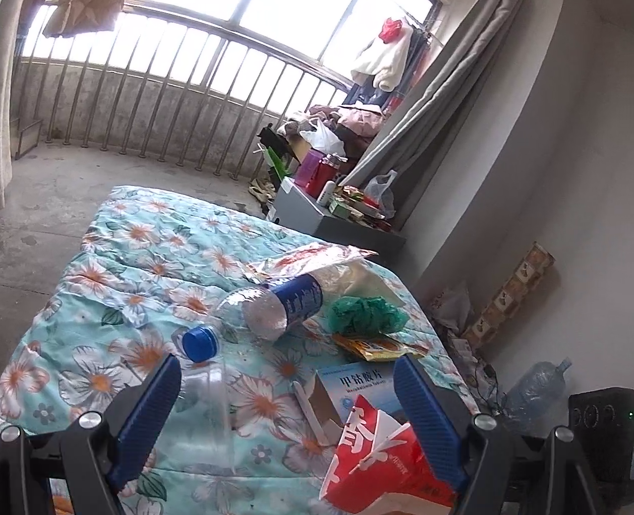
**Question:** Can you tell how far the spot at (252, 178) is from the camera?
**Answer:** About 2.39 m.

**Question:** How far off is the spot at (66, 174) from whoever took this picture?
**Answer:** I'd say 1.26 m.

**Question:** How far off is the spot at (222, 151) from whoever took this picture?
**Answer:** 2.17 m from the camera.

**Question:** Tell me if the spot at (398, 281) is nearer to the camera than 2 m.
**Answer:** Yep

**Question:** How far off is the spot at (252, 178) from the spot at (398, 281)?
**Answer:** Around 1.93 m, point to point.

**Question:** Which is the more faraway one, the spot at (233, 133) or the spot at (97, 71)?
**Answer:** The spot at (233, 133) lies farther out.

